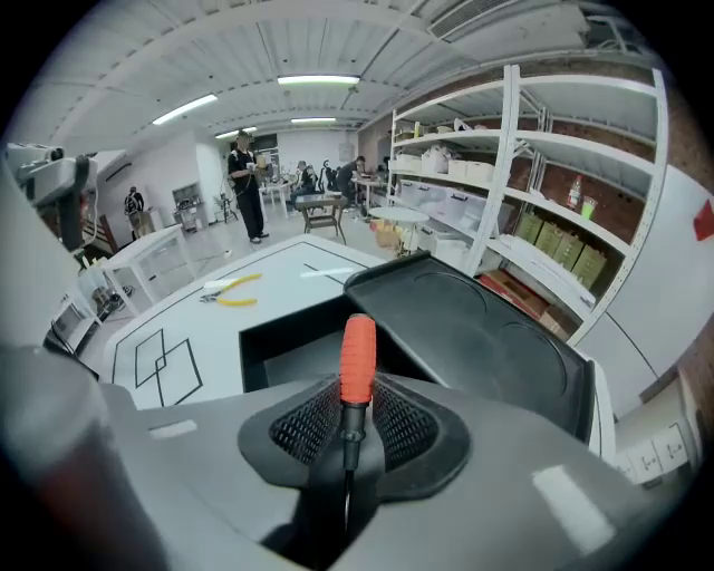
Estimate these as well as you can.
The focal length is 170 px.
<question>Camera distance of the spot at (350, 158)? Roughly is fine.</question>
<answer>About 18 ft.</answer>
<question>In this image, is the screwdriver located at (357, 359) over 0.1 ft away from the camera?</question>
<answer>Yep.</answer>
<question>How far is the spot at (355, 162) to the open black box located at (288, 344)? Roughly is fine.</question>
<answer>About 15 ft.</answer>
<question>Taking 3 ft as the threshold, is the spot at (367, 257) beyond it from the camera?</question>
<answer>Nope.</answer>
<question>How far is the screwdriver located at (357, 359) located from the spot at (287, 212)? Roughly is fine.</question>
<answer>About 15 ft.</answer>
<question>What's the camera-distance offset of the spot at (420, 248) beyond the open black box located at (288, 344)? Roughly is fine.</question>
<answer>About 6 ft.</answer>
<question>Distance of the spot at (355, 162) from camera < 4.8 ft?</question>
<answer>Nope.</answer>
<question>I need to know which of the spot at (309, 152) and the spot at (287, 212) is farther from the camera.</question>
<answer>The spot at (309, 152).</answer>
